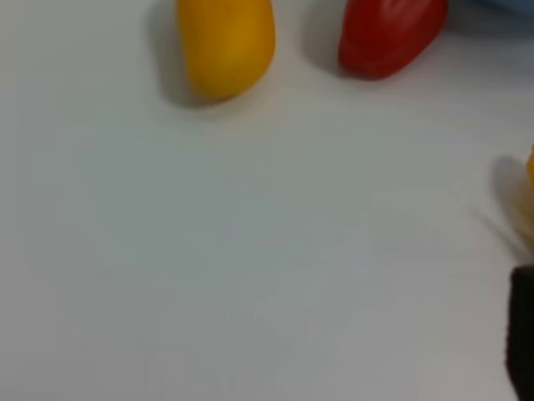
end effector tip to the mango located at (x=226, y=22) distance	11.3in.
